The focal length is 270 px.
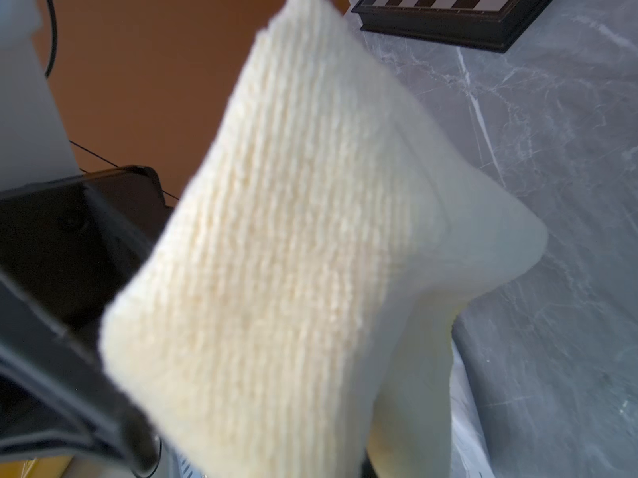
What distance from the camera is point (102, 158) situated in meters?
0.525

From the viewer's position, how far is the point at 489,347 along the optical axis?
0.224 m

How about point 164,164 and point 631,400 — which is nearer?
point 631,400

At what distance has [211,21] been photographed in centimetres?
51.2

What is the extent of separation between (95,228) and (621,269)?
32.5cm

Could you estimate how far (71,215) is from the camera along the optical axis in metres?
0.102

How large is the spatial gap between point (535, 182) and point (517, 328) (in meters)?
0.129

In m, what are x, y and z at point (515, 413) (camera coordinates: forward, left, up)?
(0.201, -0.147, -0.121)

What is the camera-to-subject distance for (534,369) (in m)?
0.203

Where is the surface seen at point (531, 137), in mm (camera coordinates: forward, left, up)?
(265, -214, 95)

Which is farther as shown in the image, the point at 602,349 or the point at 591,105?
the point at 591,105

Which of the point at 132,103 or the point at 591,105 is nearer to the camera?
the point at 591,105

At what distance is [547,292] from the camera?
0.215m

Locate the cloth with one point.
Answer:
(278, 248)

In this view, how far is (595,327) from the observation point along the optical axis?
19.2 cm

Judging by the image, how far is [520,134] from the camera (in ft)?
0.894

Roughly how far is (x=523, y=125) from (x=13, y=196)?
376mm

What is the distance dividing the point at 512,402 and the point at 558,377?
3.6 centimetres
